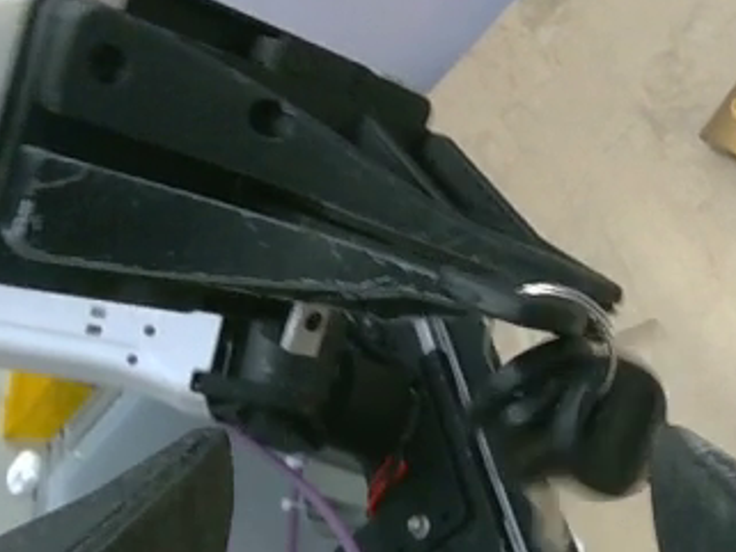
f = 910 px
distance camera the spot at [287, 269]
In mm, please. A rough figure will do.
Answer:
193
i need the depth for the spot at [514, 310]
In mm, please. A rough figure will do.
Answer:
179
Using depth, how far is the spot at [363, 459] from the spot at [143, 335] (mm)? A rough figure will do.
Answer:
161
Checking: how far is the spot at [363, 459] from my camera right now (mm)? A rough figure will do.
Answer:
573
Measure the spot at [287, 269] to the spot at [72, 17], straight line. In mm, please. A rough figure will do.
Answer:
63
Ranking the spot at [611, 418] and the spot at [143, 335] by distance from the camera, which comes out farther?
Answer:
spot at [143, 335]
camera to the spot at [225, 479] distance pls
In mm, please. A rough figure will do.
Answer:
143
